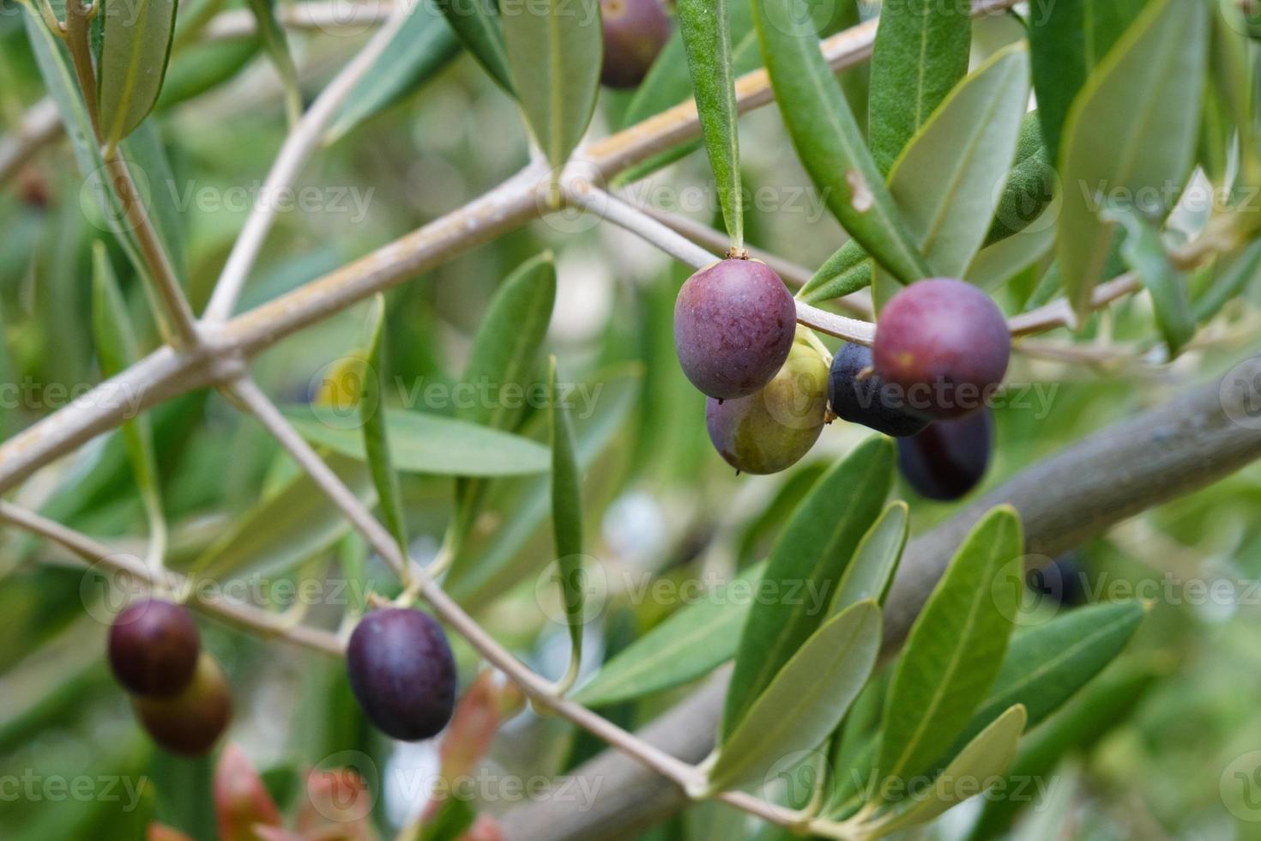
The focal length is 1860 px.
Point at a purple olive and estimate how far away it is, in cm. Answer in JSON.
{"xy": [733, 328], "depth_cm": 21.1}
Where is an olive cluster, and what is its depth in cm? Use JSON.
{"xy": [859, 381], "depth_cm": 22.2}
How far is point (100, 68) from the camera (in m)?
0.265
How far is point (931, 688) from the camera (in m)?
0.291
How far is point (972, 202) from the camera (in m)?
0.224
